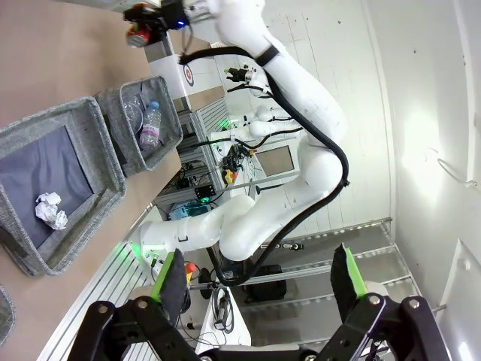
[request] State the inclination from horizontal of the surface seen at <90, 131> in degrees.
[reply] 87
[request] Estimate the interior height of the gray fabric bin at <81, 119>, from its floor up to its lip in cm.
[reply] 8.0
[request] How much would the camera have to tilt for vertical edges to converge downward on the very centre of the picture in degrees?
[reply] 78
